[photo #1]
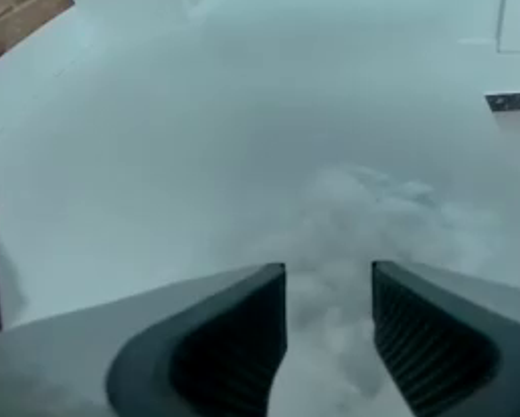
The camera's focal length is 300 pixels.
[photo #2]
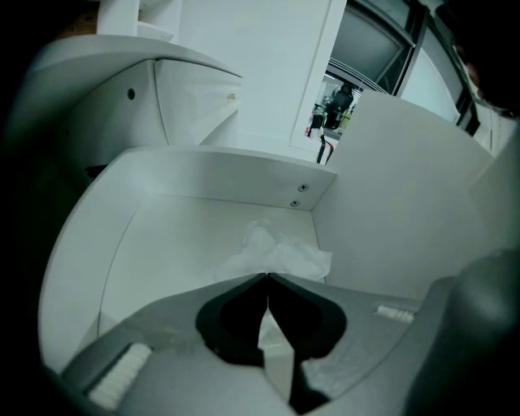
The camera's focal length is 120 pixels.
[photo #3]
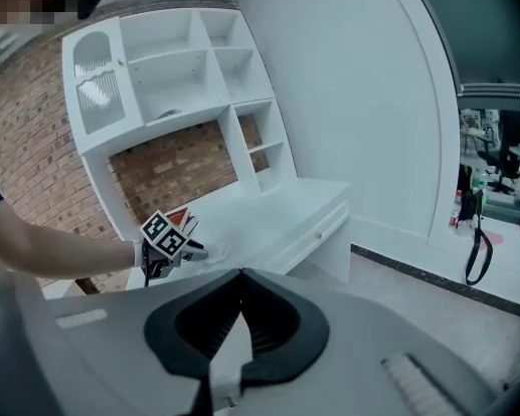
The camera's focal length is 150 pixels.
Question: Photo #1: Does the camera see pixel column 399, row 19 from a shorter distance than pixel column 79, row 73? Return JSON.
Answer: {"result": true}

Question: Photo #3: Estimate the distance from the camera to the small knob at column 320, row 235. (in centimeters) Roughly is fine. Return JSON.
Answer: {"result_cm": 56}

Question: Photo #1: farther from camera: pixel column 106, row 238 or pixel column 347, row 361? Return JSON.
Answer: {"result": "pixel column 106, row 238"}

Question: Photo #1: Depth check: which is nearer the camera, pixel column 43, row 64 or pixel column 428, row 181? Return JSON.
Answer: {"result": "pixel column 428, row 181"}

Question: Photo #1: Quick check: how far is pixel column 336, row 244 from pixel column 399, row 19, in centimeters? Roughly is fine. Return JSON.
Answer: {"result_cm": 26}

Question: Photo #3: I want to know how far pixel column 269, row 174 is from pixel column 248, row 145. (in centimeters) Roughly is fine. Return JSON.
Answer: {"result_cm": 26}

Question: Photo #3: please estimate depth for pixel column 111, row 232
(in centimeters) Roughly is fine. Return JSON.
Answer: {"result_cm": 67}

